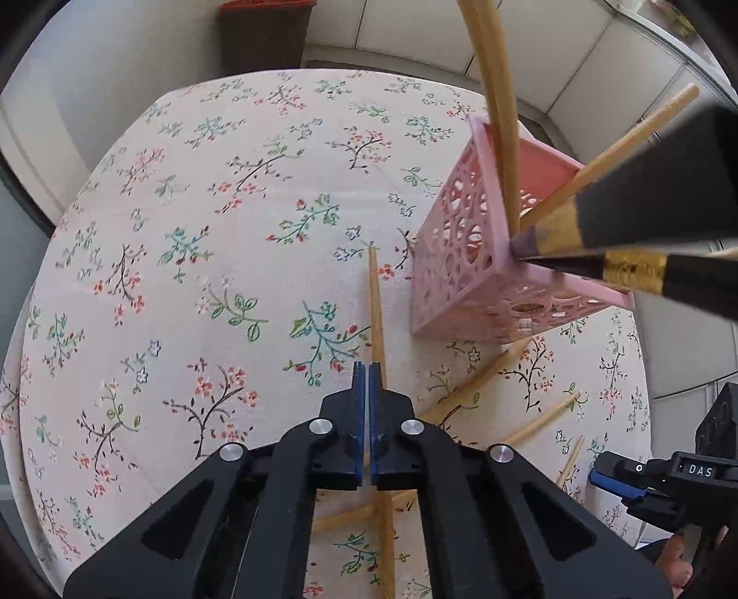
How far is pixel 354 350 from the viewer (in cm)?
15.3

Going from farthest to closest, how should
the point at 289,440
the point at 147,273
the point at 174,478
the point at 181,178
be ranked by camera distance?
the point at 181,178 → the point at 147,273 → the point at 174,478 → the point at 289,440

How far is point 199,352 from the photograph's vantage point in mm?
133

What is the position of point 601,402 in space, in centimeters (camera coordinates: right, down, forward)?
(20.3, 8.8, 17.4)

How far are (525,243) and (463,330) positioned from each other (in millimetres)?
82

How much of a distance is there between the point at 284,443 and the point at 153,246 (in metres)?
0.16

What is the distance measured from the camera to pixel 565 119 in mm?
718

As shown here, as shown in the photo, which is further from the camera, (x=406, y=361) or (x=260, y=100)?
(x=260, y=100)

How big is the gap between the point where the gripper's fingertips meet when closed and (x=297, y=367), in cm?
3.9

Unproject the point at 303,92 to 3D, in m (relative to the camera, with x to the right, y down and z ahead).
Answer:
(-0.066, -0.210, 0.224)

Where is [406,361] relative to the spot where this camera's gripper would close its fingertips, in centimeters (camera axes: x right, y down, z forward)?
(2.1, -0.1, 2.6)

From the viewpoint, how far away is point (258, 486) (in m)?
0.06

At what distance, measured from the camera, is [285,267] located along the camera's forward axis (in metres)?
0.16

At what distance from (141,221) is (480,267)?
0.711ft

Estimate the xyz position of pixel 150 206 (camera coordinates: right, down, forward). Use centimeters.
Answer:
(-16.3, -7.1, 15.7)

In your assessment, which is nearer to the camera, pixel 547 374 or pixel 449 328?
pixel 449 328

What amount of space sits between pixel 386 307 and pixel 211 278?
106mm

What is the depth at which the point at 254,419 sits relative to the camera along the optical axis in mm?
128

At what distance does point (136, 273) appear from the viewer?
13.9 centimetres

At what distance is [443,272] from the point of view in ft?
0.41

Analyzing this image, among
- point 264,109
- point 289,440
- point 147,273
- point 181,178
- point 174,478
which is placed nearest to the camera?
point 289,440

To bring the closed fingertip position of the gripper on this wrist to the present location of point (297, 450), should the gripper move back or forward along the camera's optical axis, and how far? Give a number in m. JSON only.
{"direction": "back", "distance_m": 0.064}

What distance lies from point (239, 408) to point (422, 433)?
99 mm

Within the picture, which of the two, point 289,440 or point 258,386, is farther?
point 258,386

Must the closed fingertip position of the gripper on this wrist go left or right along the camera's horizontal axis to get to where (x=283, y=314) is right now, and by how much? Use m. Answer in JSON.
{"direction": "left", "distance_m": 0.047}

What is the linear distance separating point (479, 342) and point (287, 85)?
0.985ft

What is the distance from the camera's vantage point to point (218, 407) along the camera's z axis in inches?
4.95
